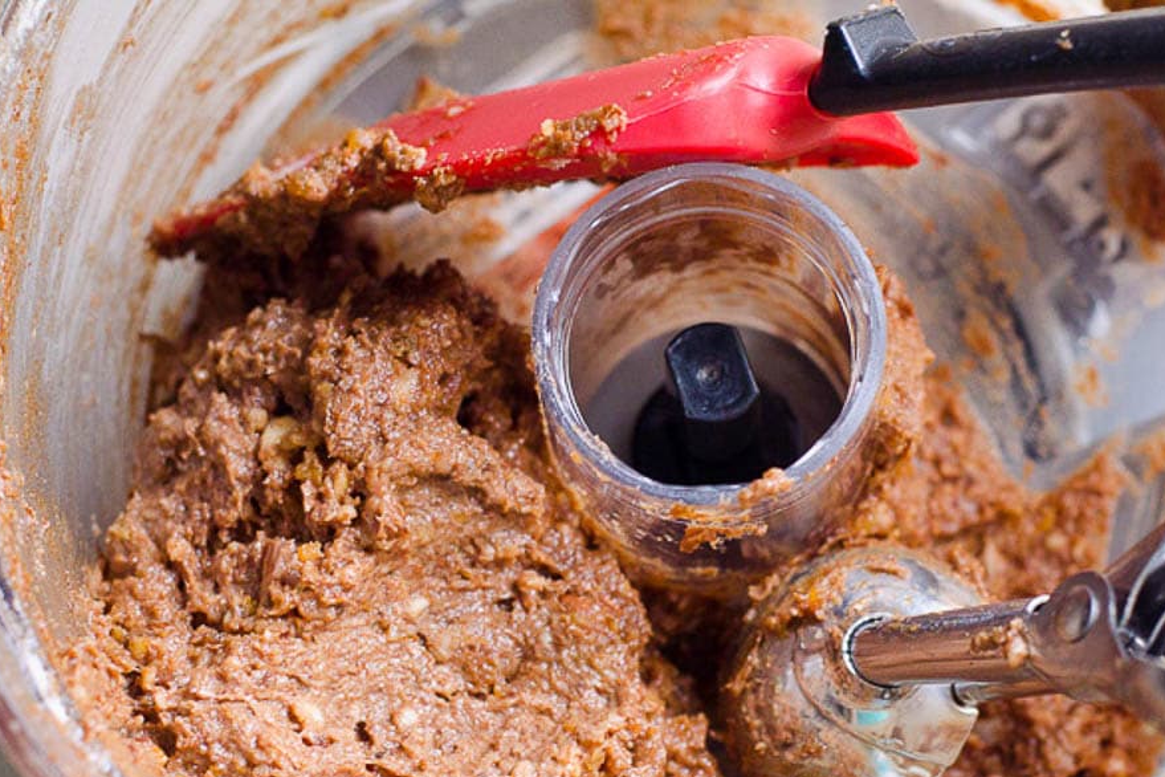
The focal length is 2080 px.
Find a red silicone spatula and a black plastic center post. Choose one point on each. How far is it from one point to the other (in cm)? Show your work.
Red silicone spatula: pixel (598, 145), depth: about 26.9 cm
Black plastic center post: pixel (713, 417), depth: about 28.7 cm
Gap in the image plane: about 3.7 cm
Depth gap = 28.7 - 26.9 = 1.8 cm
Straight-line distance = sqrt(gap in the image plane^2 + depth gap^2) = sqrt(3.7^2 + 1.8^2) = 4.1 cm
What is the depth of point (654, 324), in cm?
31.9
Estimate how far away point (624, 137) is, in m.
0.27
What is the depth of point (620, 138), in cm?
26.9
